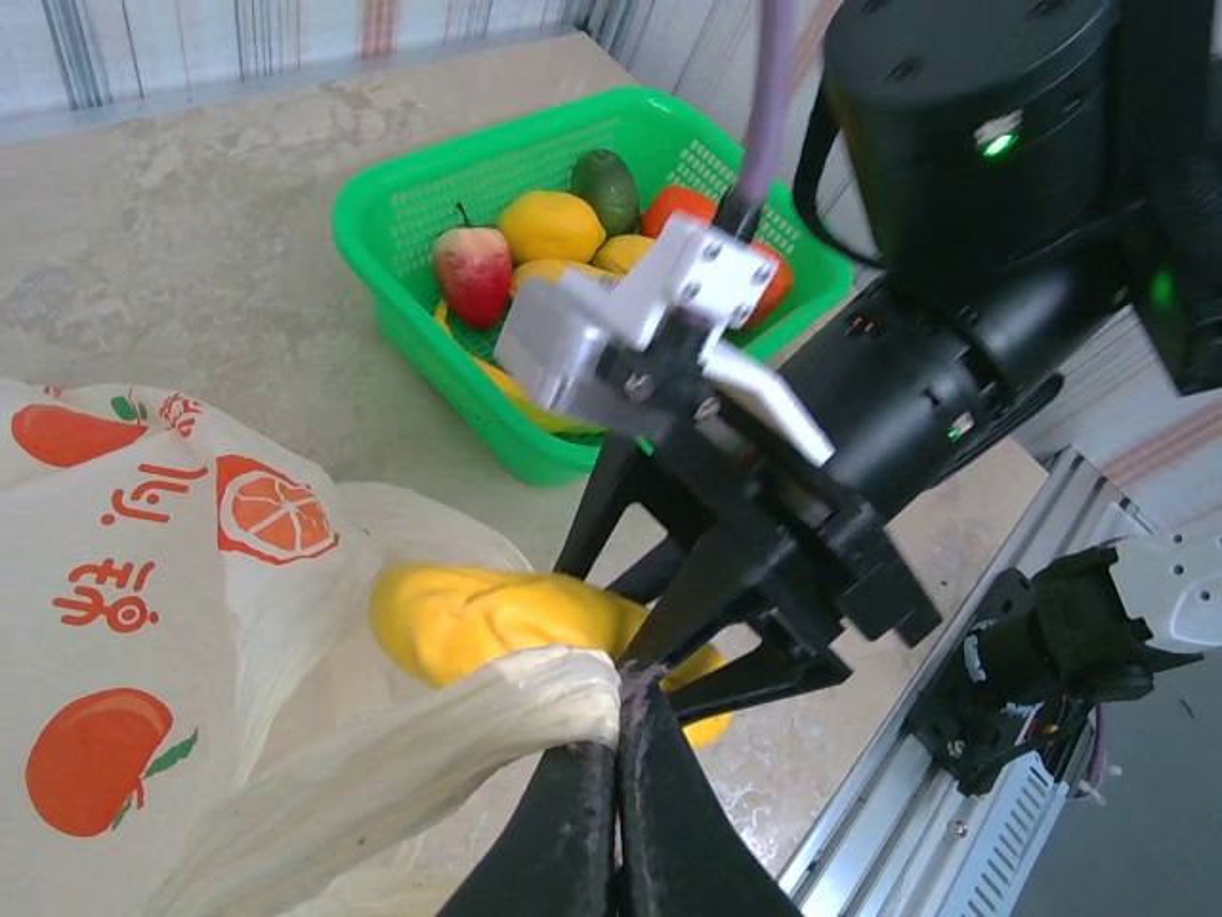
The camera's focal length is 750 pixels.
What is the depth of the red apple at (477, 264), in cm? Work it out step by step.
True size ≈ 6.4 cm
Edge pixels: (449, 306), (499, 233)
Apparent size = sqrt((499 - 449)^2 + (306 - 233)^2) = 88 px
Distance = focal length * true size / apparent size = 750 * 6.4 / 88 = 54.5 cm
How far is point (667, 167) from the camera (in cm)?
68.5
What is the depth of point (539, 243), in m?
0.580
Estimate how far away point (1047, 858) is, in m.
0.505
